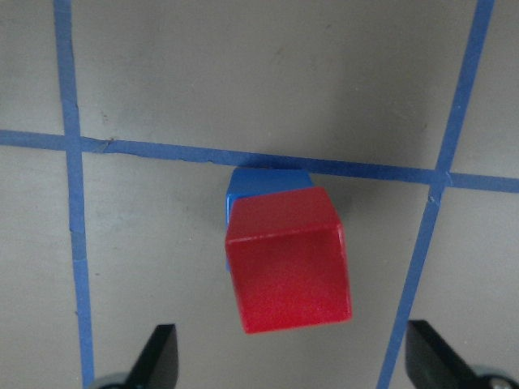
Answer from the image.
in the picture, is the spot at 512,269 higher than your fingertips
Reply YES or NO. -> YES
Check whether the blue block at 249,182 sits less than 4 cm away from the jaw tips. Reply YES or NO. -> NO
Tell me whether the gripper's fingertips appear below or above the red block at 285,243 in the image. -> below
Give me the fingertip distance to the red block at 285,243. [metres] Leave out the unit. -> 0.040
